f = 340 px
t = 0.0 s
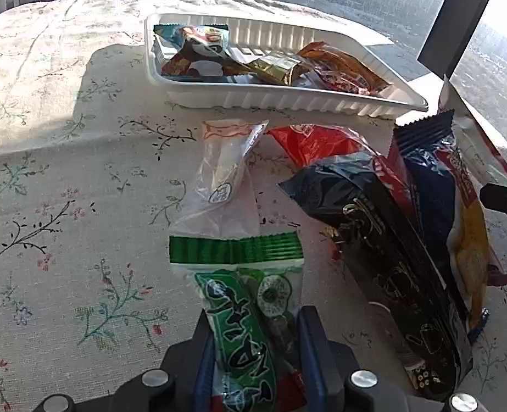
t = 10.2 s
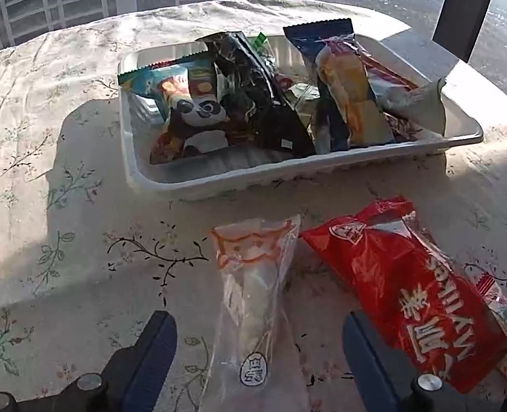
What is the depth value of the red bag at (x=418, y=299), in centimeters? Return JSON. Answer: {"result_cm": 10.9}
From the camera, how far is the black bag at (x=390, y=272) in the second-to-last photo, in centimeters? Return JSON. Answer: {"result_cm": 11.4}
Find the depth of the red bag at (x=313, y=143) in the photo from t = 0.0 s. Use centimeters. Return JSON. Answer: {"result_cm": 17.2}
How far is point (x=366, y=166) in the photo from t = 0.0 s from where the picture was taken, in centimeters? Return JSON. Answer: {"result_cm": 12.2}
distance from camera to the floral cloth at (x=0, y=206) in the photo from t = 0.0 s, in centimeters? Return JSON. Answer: {"result_cm": 13.4}
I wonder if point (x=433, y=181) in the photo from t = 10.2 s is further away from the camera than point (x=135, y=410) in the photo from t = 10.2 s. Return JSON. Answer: {"result": true}
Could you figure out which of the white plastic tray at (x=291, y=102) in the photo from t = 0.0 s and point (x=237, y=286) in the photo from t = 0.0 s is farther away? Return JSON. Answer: {"result": "white plastic tray at (x=291, y=102) in the photo from t = 0.0 s"}
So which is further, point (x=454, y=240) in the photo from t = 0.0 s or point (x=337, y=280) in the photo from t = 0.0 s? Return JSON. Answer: {"result": "point (x=337, y=280) in the photo from t = 0.0 s"}
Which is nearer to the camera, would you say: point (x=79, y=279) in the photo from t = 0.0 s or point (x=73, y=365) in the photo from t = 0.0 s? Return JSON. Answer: {"result": "point (x=73, y=365) in the photo from t = 0.0 s"}
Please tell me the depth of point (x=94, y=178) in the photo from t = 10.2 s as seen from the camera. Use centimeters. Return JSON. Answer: {"result_cm": 17.7}
